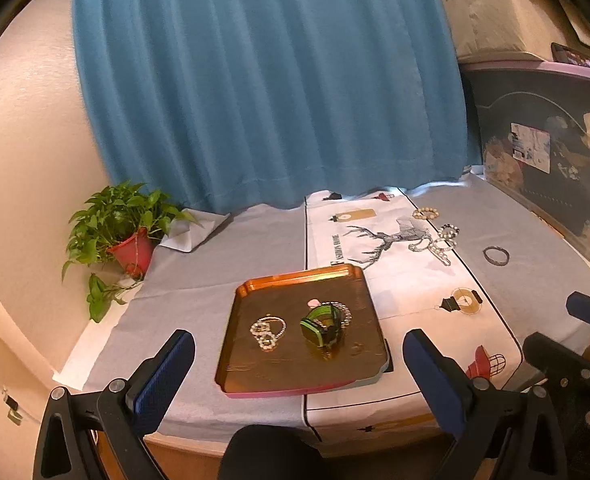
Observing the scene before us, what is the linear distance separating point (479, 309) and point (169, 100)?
958 millimetres

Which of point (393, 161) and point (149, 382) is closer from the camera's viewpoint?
point (149, 382)

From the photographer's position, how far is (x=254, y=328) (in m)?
0.407

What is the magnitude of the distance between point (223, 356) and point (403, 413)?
0.283m

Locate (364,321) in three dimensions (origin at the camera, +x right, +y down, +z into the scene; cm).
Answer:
(11.0, 12.8, 36.9)

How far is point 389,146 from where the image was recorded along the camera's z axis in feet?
2.234

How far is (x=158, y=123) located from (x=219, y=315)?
0.631m

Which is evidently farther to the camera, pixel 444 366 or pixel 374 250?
pixel 374 250

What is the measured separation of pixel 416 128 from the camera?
0.620 m

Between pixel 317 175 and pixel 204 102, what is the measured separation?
1.451 ft

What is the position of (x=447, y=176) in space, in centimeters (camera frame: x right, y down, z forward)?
(52.8, -23.2, 72.8)

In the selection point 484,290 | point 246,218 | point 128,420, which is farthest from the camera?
point 246,218

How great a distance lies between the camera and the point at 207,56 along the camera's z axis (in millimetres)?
587

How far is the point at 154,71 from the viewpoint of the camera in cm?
56.3

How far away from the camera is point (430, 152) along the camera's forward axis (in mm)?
662

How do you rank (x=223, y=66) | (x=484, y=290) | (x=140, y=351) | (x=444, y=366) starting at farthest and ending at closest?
1. (x=223, y=66)
2. (x=140, y=351)
3. (x=484, y=290)
4. (x=444, y=366)

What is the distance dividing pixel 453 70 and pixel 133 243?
42.96 inches

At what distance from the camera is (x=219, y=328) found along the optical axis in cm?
42.8

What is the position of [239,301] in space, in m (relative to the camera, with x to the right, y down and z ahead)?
(-0.111, 0.121, 0.476)

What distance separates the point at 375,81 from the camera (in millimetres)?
584

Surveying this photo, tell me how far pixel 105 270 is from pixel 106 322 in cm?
21.1

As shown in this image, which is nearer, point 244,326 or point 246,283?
point 244,326

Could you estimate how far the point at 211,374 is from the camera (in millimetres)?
339
